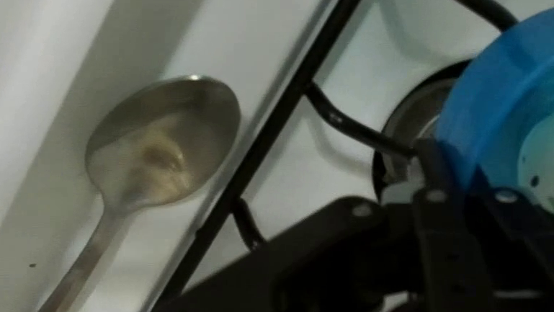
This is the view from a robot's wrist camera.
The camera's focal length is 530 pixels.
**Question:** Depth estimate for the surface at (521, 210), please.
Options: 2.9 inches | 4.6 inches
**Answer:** 4.6 inches

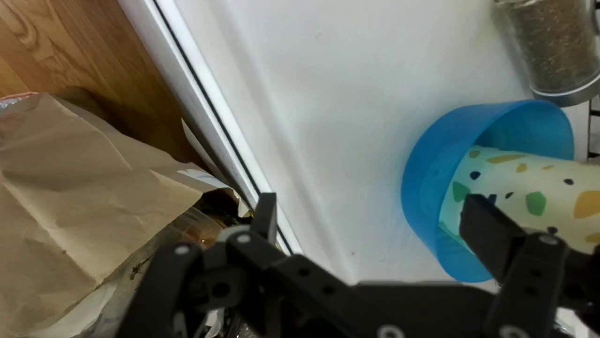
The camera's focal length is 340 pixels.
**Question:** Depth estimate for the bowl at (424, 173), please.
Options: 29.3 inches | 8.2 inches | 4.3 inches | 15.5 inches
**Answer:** 8.2 inches

